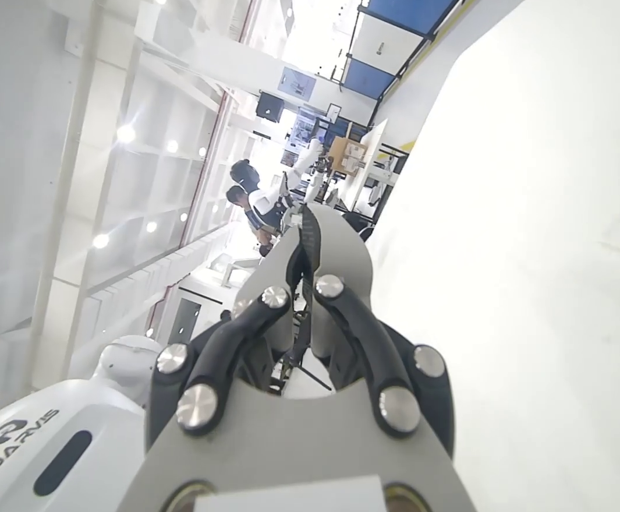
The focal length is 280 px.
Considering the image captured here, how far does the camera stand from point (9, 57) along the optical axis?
6.286 ft

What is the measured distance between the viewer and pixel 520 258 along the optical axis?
0.25m

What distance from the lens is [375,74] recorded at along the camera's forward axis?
13.450 feet

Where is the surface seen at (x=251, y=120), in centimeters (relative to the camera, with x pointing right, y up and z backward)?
(-114.2, 276.9, -502.0)

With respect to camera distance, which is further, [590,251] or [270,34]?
[270,34]

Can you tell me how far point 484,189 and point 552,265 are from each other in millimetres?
149

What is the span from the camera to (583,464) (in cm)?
16.4

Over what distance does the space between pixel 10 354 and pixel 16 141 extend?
2278mm

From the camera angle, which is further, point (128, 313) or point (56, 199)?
point (128, 313)

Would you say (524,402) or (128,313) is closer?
(524,402)

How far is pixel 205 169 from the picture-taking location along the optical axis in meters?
5.00

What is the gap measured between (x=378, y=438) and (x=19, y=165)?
142.83 inches

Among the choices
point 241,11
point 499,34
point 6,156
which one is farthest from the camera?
point 241,11

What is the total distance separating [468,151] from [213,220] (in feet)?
18.82

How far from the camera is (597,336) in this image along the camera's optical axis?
0.578ft

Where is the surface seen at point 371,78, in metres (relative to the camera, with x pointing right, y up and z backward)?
(1.110, 3.117, -4.265)

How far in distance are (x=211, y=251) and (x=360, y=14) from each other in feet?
15.78

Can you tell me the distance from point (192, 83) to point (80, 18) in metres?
1.72

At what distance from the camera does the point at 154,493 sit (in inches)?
2.12

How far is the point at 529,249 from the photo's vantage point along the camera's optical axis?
244mm

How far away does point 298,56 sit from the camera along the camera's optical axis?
15.633 feet

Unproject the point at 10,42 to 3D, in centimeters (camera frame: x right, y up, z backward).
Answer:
(-242.2, 172.6, -187.7)

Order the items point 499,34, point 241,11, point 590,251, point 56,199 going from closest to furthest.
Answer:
1. point 590,251
2. point 499,34
3. point 56,199
4. point 241,11
